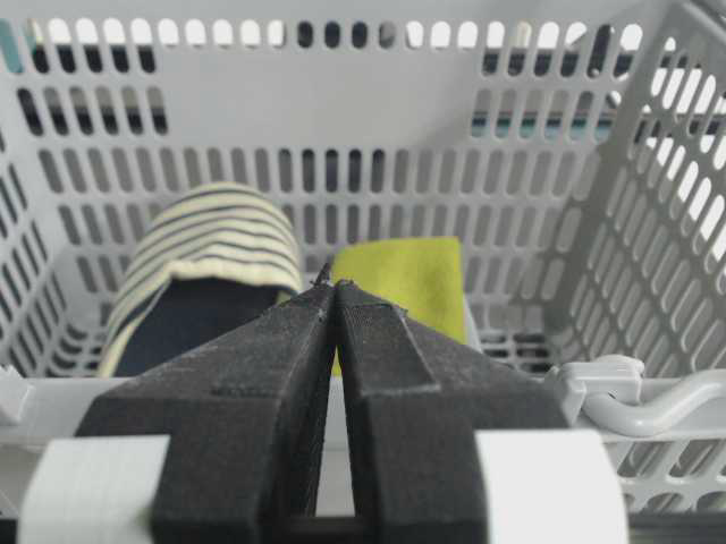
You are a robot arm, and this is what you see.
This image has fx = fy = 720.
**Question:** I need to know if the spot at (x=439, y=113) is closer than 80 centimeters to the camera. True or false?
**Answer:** True

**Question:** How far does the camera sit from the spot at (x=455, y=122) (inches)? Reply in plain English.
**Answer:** Seen from the camera, the spot at (x=455, y=122) lies at a depth of 17.2 inches.

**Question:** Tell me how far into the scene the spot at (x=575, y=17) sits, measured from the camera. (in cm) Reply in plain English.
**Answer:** Seen from the camera, the spot at (x=575, y=17) lies at a depth of 38.6 centimeters.

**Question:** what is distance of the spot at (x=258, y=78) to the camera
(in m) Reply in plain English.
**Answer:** From where the picture was taken, the spot at (x=258, y=78) is about 0.413 meters away.

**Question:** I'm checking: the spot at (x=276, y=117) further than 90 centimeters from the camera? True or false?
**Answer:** False

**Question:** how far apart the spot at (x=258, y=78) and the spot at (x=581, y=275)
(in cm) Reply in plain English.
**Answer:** The 3D distance between the spot at (x=258, y=78) and the spot at (x=581, y=275) comes to 26.3 centimeters.

